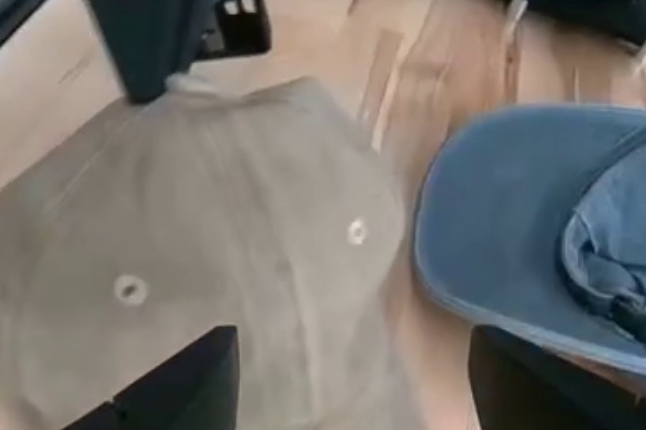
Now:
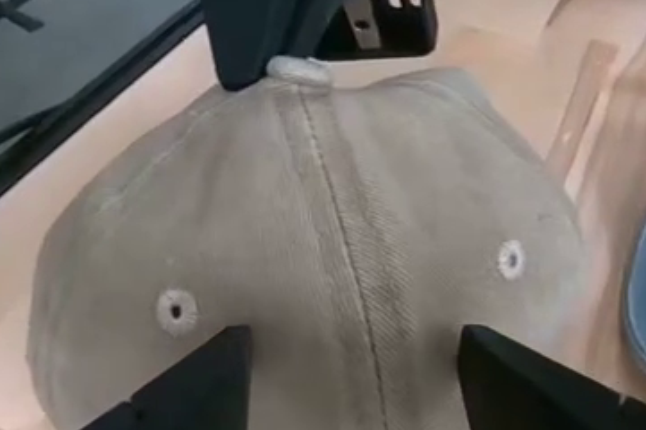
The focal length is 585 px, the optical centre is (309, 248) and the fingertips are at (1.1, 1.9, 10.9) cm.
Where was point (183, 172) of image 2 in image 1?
[112, 179]
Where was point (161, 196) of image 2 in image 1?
[98, 199]
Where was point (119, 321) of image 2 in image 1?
[82, 301]
